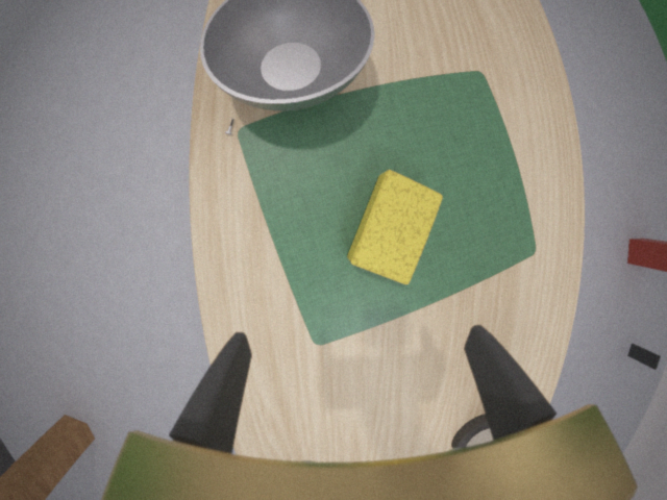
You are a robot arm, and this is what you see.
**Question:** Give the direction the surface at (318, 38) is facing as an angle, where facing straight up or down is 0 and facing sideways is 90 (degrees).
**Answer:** 38

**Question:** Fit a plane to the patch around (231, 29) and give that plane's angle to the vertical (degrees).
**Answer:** 26

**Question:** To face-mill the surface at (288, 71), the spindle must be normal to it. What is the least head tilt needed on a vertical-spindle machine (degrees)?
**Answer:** 0

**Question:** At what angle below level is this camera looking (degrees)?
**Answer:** 82

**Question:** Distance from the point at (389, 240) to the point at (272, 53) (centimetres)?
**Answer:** 24.1

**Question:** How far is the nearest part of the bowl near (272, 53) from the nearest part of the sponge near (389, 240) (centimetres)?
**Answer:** 8.3

